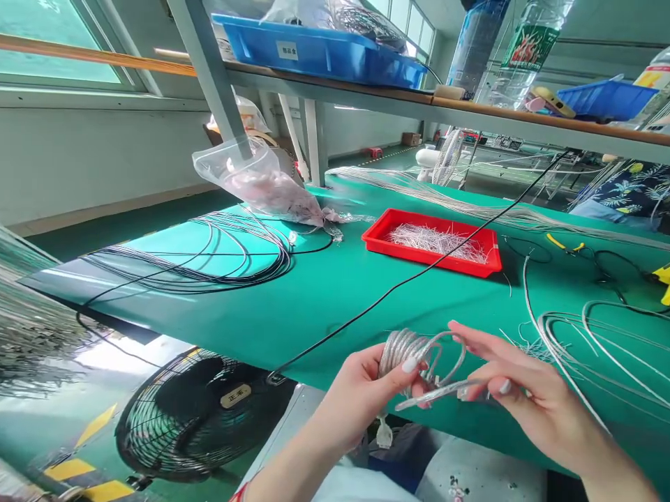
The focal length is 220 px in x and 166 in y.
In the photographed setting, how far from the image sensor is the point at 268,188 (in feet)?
2.219

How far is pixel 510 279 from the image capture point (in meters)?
0.503

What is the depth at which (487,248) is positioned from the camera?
601mm

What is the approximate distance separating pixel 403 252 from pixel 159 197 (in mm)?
2637

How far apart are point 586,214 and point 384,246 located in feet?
3.984

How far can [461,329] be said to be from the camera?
20.2 centimetres

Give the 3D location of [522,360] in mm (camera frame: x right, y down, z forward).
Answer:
(157, 126, 156)

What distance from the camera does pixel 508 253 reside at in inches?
23.27

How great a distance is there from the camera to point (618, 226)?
70.4 centimetres

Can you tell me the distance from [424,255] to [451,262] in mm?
72

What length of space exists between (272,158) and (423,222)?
471mm

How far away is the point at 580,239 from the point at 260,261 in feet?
3.648

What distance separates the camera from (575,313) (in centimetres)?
39.0

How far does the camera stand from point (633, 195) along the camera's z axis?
2.149 feet

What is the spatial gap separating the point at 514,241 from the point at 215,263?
0.868 metres

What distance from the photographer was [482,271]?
478 millimetres

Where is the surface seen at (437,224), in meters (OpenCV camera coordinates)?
(0.321, -0.115, 0.657)

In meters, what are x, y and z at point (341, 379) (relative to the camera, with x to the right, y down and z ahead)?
(0.008, 0.153, 0.213)
